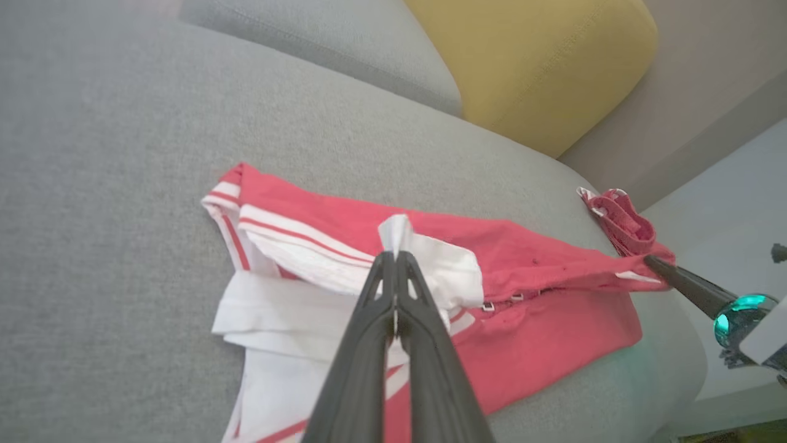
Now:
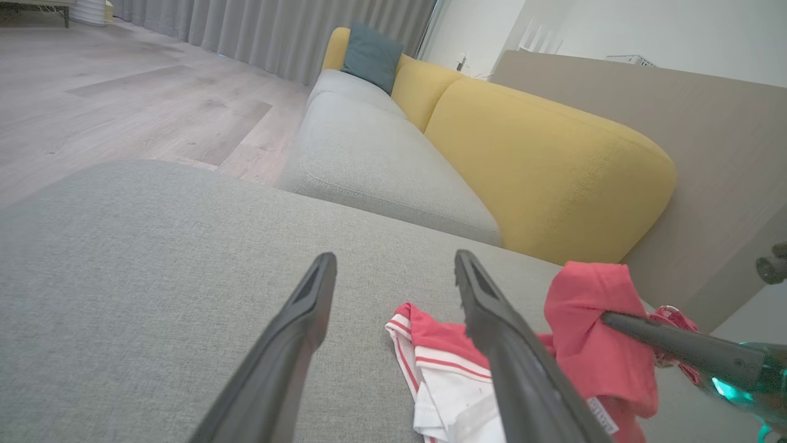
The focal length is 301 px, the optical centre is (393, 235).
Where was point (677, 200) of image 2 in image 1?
[648, 79]
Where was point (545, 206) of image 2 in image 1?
[515, 72]
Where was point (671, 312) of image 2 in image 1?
[619, 196]
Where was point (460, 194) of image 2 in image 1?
[421, 50]
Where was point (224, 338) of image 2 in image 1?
[81, 228]
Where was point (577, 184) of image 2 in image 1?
[555, 47]
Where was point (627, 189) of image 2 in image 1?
[605, 59]
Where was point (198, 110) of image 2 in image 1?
out of view
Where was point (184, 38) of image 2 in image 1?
out of view
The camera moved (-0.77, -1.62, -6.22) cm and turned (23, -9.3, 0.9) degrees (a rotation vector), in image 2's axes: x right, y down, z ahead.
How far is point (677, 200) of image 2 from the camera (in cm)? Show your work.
In image 1: (648, 79)
Lens distortion: too large to triangulate
Depth by eye ≈ 73.6 cm
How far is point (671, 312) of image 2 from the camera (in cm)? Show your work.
In image 1: (619, 196)
Lens distortion: too large to triangulate
Depth by eye ≈ 48.1 cm
